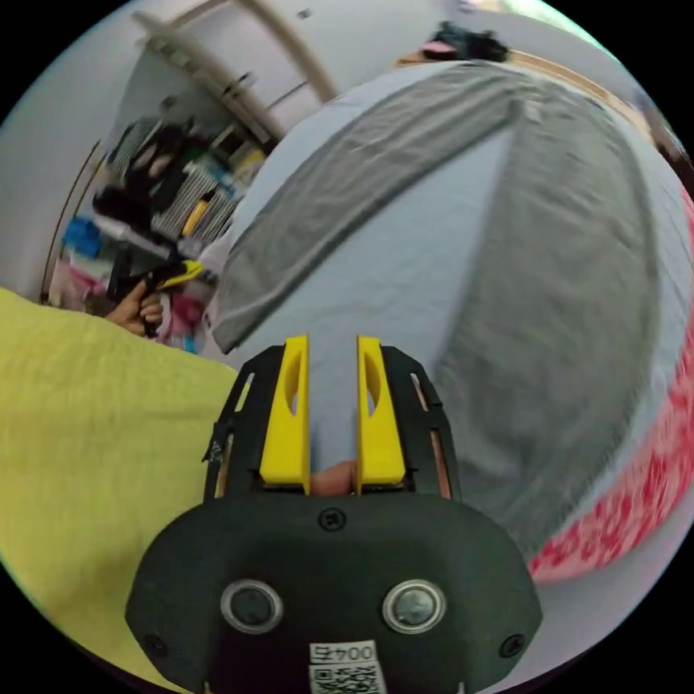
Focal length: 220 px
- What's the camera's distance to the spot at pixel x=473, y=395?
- 28.2 cm
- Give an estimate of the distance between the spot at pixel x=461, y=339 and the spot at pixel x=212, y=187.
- 218.8 cm
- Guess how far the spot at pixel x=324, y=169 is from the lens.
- 50.0 cm
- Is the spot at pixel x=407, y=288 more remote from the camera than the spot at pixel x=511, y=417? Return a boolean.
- true
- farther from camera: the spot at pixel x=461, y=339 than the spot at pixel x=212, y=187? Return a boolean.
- false
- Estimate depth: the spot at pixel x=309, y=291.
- 43.6 cm
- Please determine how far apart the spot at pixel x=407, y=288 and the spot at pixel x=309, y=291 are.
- 19.2 cm
